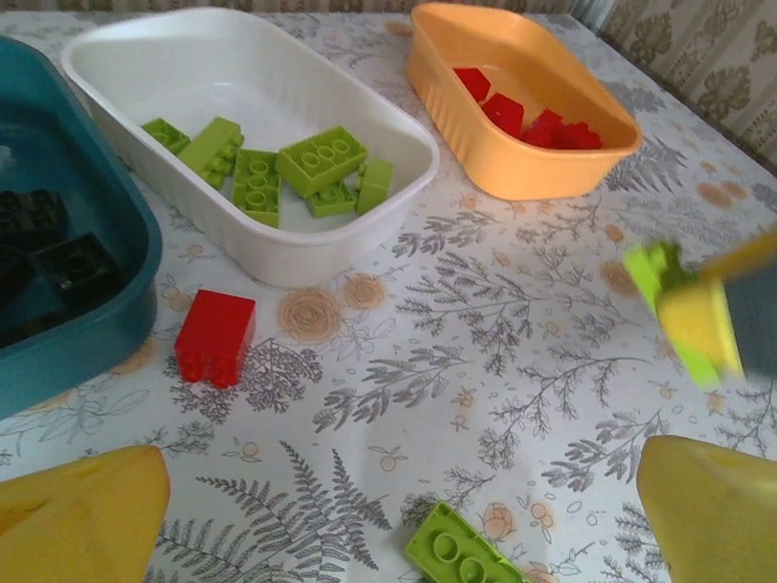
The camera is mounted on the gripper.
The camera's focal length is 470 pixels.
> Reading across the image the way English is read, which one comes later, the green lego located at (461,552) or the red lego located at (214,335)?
the green lego
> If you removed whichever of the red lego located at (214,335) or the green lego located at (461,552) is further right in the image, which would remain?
the red lego
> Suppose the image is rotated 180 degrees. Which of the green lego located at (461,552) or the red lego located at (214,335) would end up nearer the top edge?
the green lego
